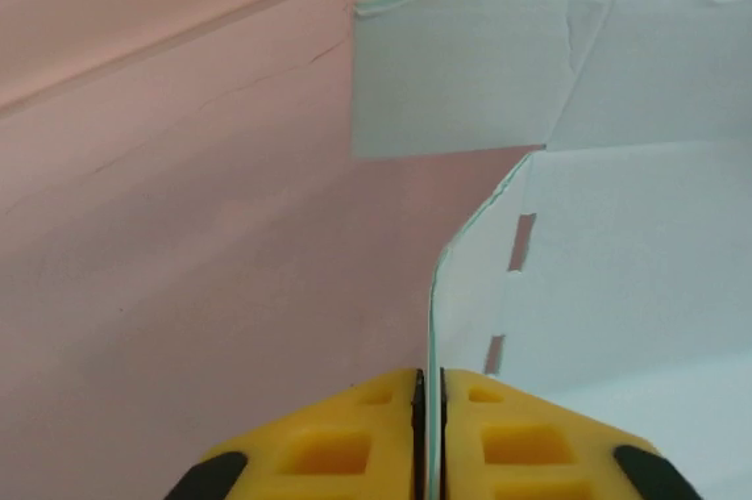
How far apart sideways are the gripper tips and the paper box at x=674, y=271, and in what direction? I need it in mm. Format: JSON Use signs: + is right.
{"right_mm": 76}
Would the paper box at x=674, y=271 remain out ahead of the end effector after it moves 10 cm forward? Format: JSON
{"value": false}
